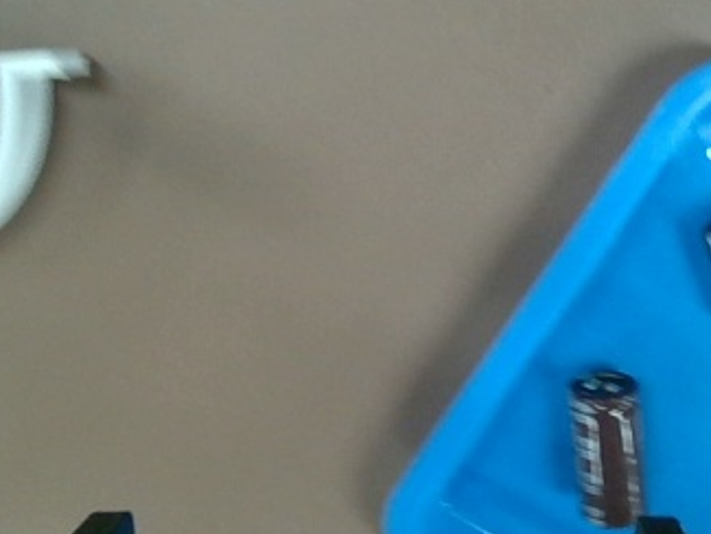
[request] Turned upside down by a half turn, would the image show the dark brown capacitor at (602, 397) in its right half?
[reply] No
[request] Which half of the photo should I crop off to remove the dark brown capacitor, right or left?
[reply] Right
